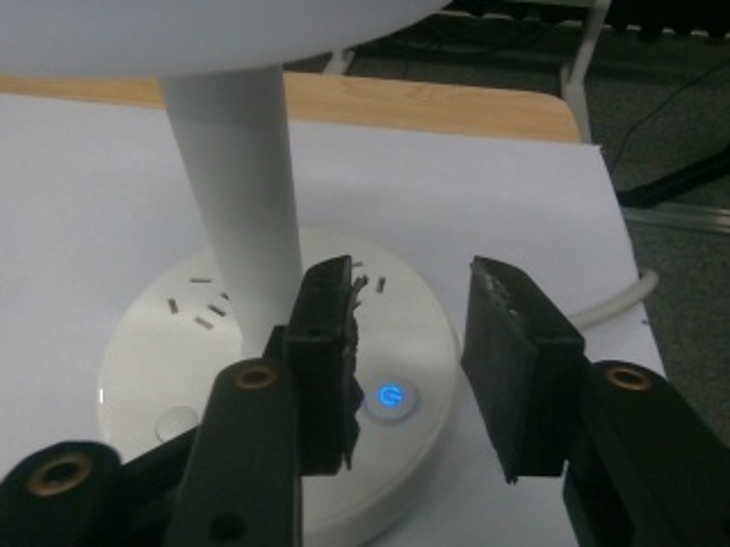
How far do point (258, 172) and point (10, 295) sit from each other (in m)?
0.178

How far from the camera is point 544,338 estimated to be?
7.3 cm

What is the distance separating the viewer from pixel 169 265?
22.7 cm

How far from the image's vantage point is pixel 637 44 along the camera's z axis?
1.825 meters

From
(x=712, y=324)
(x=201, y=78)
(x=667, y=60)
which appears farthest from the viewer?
(x=667, y=60)

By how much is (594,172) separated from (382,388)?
0.198 m

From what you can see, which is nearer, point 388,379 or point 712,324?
point 388,379

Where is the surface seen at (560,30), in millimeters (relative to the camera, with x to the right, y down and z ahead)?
(744, -926, 1882)

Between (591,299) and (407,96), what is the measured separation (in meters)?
0.218

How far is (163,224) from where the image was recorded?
24.5 cm

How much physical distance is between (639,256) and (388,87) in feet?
3.173

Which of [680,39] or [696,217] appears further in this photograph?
[680,39]

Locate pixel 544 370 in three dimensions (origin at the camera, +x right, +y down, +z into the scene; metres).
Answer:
(0.026, 0.014, 0.073)

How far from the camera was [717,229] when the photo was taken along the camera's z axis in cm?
117.7

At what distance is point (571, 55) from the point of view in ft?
5.733

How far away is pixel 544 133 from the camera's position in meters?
0.341

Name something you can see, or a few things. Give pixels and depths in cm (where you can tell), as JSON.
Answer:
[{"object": "power button", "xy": [388, 397], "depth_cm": 15.1}, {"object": "white cord", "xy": [621, 299]}, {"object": "lamp", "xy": [245, 229], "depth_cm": 11.1}]

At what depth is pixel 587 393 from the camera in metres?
0.070
